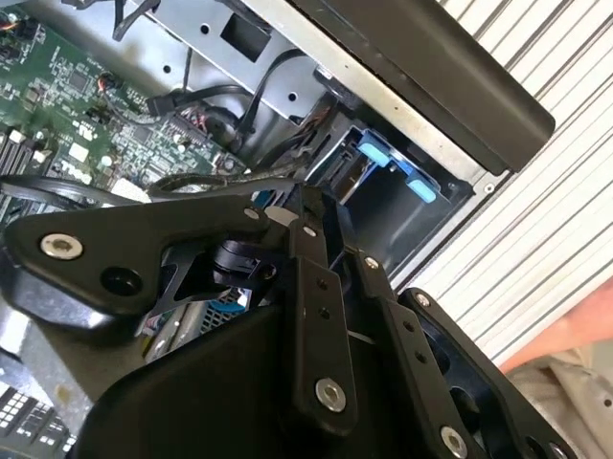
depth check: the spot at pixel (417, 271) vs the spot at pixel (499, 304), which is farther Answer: the spot at pixel (499, 304)
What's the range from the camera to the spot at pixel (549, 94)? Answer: 0.323 metres
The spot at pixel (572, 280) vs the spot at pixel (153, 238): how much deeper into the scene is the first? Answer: 0.327 metres
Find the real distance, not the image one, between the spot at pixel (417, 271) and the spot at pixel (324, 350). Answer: 0.143 metres
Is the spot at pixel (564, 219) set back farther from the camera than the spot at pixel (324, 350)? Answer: yes
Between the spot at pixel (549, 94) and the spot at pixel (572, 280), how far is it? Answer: 0.208 metres
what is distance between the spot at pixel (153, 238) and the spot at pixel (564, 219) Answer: 0.414 metres
